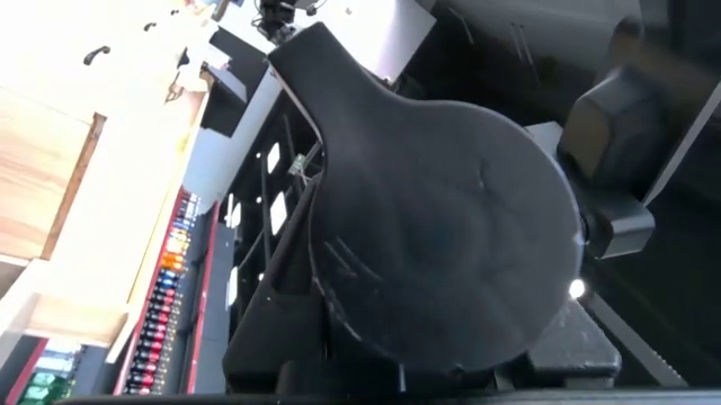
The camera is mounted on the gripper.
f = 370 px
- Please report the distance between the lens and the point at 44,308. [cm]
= 74.9
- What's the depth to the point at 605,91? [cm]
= 18.5
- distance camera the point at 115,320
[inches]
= 32.0
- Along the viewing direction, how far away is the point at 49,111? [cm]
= 56.2
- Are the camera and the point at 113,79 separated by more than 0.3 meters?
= yes
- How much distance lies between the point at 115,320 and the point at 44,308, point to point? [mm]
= 129
